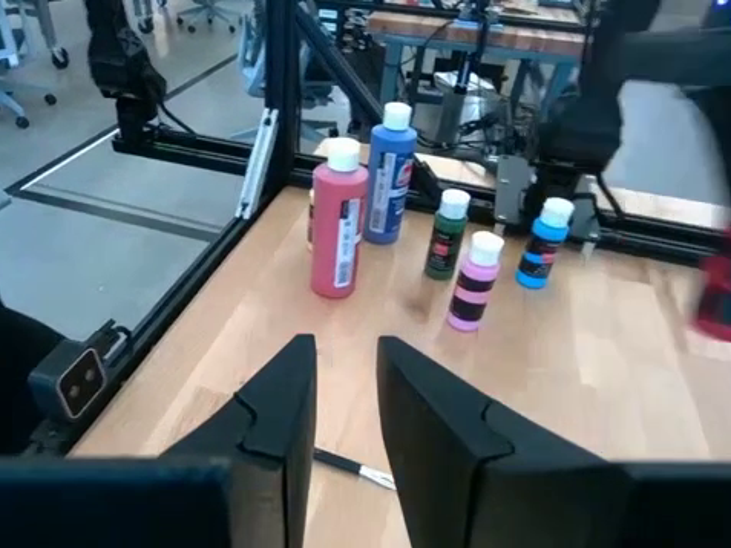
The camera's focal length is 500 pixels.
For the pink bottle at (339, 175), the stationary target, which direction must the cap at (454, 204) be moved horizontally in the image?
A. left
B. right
A.
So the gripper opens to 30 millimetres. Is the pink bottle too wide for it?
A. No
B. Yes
B.
